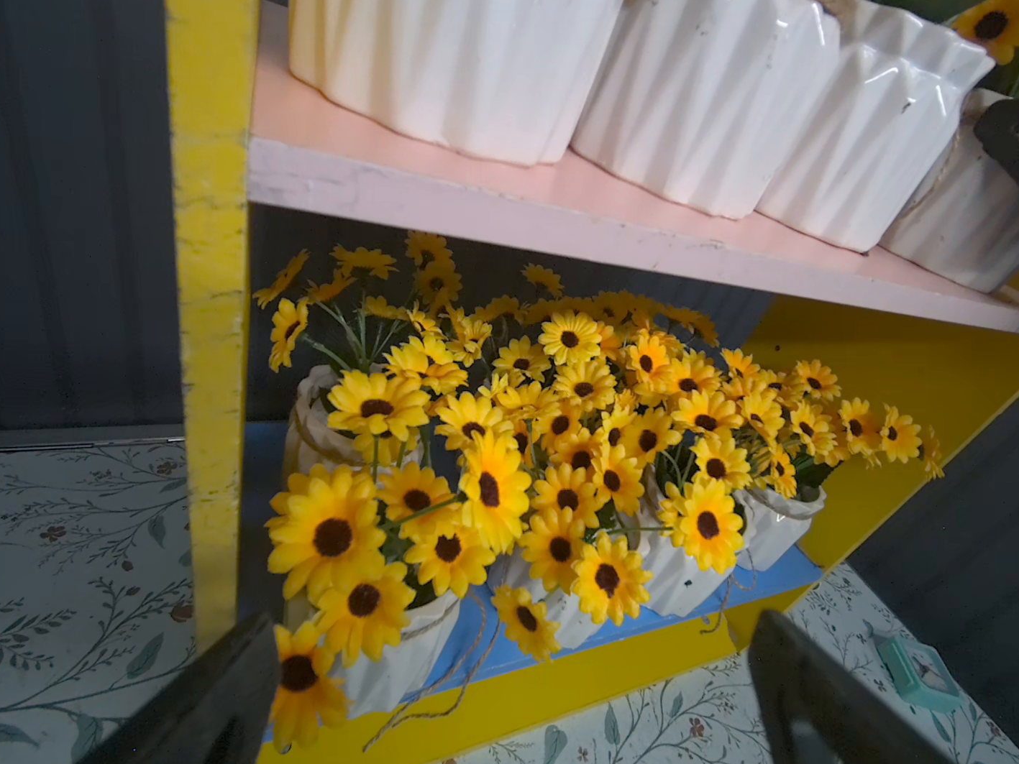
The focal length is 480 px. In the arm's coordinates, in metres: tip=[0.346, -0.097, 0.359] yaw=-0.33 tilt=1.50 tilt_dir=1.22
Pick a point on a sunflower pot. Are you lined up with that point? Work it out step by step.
Sunflower pot: pixel (451, 29)
Spot straight below the gripper: below the picture
Error right in the picture ~ -0.043 m
Error up in the picture ~ 0.077 m
Picture right, in the arm's axes = (cos(yaw), sin(yaw)) = (cos(-0.33), sin(-0.33)) = (0.946, -0.324)
Picture up, in the arm's axes = (-sin(yaw), cos(yaw)) = (0.324, 0.946)
Move = error right * picture right + error up * picture up = -0.043 * (0.946, -0.324) + 0.077 * (0.324, 0.946) = (-0.016, 0.087) m
Target = tip + move = (0.346, -0.097) + (-0.016, 0.087) = (0.330, -0.010) m
Length of the move = sqrt((-0.016)**2 + 0.087**2) = 0.088 m
Lined up (within 0.02 m)? 0.088 >= 0.02, so no
